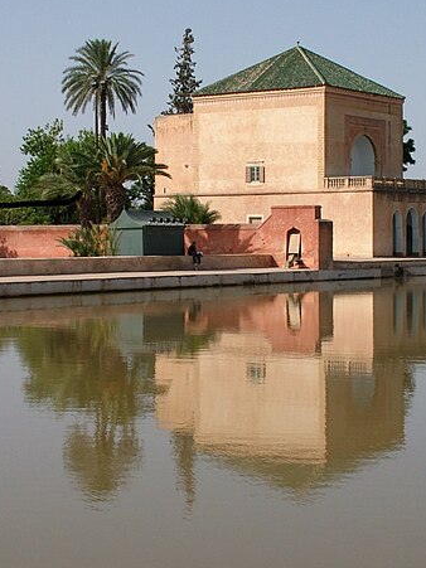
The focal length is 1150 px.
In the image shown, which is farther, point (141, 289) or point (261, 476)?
point (141, 289)

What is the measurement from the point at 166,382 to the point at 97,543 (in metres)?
6.02

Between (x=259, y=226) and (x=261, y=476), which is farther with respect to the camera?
(x=259, y=226)

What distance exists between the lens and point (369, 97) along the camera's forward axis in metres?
43.8

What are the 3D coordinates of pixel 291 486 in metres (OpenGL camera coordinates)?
(0.53, -1.35, -7.73)

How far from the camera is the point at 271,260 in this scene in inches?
1396

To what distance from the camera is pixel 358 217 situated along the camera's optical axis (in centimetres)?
4024

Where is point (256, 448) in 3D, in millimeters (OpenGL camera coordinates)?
(336, -1273, -8926)

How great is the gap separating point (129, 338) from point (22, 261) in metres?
11.7

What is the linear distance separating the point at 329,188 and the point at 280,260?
6.72 m

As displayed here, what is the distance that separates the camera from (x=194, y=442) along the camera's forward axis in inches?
363

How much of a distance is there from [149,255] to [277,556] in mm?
26938

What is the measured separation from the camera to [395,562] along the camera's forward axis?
20.1ft

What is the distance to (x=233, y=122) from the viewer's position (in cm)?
4349

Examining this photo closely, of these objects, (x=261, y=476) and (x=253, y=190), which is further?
(x=253, y=190)

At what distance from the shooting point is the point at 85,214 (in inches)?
1522

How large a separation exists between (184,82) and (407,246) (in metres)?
26.4

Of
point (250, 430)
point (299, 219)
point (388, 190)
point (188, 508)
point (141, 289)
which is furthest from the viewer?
point (388, 190)

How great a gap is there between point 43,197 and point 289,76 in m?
10.6

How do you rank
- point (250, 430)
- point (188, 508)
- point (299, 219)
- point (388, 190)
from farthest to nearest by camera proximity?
point (388, 190) → point (299, 219) → point (250, 430) → point (188, 508)

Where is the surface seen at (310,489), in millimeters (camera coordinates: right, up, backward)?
(647, -1360, -7668)

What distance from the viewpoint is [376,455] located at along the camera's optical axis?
28.7 ft

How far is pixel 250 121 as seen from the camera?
43.0m
